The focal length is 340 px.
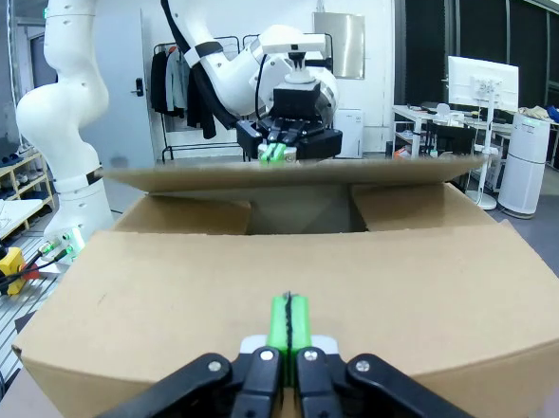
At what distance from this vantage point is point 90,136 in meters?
3.585

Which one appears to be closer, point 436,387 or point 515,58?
point 436,387

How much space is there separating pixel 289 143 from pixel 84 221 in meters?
0.517

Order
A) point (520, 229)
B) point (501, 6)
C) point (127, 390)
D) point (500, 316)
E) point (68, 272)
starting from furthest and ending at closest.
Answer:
1. point (501, 6)
2. point (520, 229)
3. point (68, 272)
4. point (500, 316)
5. point (127, 390)

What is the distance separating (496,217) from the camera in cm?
246.1

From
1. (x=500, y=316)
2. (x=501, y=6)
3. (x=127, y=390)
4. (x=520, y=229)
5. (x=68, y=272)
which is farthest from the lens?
(x=501, y=6)

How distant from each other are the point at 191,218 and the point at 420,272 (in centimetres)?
20.0

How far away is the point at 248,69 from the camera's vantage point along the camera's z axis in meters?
0.530

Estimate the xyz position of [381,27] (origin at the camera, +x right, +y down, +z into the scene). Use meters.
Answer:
(1.239, -2.212, 3.600)

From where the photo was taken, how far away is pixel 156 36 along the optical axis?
3.457 m

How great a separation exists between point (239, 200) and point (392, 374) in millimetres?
270

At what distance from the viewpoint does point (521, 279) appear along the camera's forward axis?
0.603ft

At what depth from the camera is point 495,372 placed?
135mm

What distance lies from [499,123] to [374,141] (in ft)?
5.454

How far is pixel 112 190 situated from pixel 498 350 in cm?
362.3

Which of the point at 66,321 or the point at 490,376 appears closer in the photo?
the point at 490,376

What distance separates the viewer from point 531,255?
0.207 meters

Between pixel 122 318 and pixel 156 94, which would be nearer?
pixel 122 318

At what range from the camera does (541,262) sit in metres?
0.198

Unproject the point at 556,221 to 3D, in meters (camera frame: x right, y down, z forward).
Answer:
(2.558, 0.082, 2.376)

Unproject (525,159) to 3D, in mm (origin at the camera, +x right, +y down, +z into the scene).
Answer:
(2058, -433, 2295)

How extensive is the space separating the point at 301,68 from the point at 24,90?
14.044 ft

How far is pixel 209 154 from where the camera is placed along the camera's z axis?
4005mm
